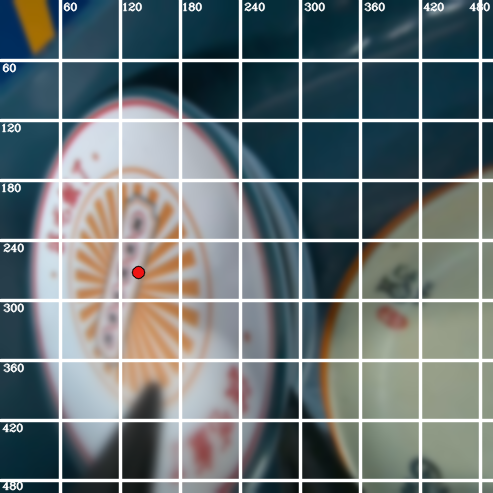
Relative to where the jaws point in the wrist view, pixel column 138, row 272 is 0.8 cm up.
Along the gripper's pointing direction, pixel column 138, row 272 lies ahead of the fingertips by 6.0 cm.
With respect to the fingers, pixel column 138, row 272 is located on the left.
